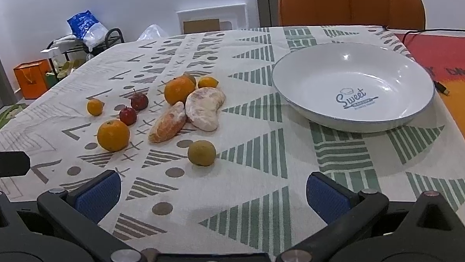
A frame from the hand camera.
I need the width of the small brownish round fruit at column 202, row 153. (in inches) Looks like 1.1 in.
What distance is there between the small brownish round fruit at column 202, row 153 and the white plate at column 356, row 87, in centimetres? Roughly 22.7 cm.
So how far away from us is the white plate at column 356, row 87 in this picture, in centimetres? Looks like 35.8 cm.
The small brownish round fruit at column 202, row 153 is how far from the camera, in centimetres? Approximately 28.4 cm.
